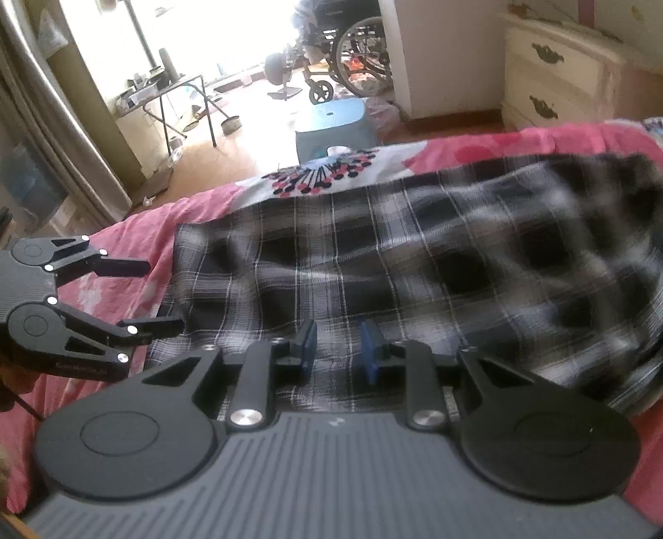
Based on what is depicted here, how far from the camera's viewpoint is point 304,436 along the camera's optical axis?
52 millimetres

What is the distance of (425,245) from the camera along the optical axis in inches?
8.22

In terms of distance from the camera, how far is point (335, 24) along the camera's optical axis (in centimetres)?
126.0

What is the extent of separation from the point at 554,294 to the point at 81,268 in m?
0.35

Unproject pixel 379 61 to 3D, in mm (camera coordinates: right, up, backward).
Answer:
(239, 1055, -1422)

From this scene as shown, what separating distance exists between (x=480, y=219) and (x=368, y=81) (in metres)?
1.71

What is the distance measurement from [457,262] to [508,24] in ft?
3.49

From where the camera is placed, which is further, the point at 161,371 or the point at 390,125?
the point at 390,125

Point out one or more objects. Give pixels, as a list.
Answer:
- folding table (165,95)

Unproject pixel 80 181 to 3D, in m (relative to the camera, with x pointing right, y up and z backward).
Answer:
(-1.265, 0.376, -1.116)

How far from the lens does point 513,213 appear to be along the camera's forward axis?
0.19 m

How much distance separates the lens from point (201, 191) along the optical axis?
55.71 inches

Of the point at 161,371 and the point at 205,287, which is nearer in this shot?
the point at 161,371

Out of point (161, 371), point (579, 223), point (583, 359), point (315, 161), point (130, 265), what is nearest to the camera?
point (161, 371)

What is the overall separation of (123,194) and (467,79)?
1818 millimetres

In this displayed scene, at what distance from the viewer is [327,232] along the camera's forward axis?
0.834 feet

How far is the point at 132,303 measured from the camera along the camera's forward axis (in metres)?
0.27

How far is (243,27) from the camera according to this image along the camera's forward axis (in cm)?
206.6
